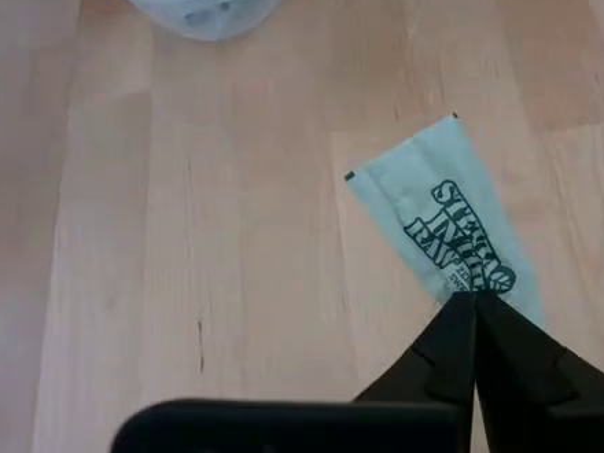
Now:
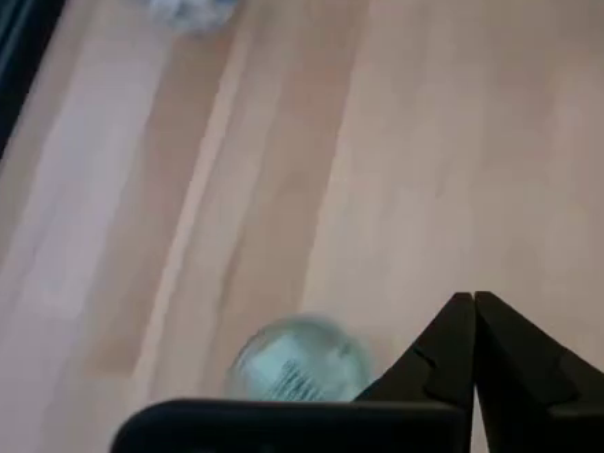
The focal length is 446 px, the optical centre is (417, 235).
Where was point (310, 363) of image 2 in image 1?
out of view
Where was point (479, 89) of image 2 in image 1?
[226, 206]
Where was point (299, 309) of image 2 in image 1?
out of view
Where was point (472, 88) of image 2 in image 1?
[217, 207]
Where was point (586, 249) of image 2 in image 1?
hidden
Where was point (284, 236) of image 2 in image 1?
out of view
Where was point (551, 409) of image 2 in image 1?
on the gripper
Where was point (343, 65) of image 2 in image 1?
[35, 229]
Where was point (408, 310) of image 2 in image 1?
out of view
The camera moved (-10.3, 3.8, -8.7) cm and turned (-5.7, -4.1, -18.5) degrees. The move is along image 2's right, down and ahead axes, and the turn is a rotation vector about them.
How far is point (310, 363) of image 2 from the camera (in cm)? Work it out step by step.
Same point in image 1: out of view, so can't triangulate
Depth by eye ≈ 21.8 cm
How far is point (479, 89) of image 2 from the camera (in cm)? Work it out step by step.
Same point in image 1: (226, 206)
Lens distortion: small
Corrected for the turn = (226, 206) rotated by (5.7, 4.1, 18.5) degrees = (285, 109)
Disparity in x = 285 − 479 = -194 px
Pixels from centre = 285 − 417 = -132 px
Depth = (focal length × move right − pixels from centre × move ahead) / disparity = (446 × (-10.3) − (-132) × (-8.7)) / (-194) = (-4593.8 − 1148.4) / (-194) = -5742.2 / (-194) = 29.6 cm
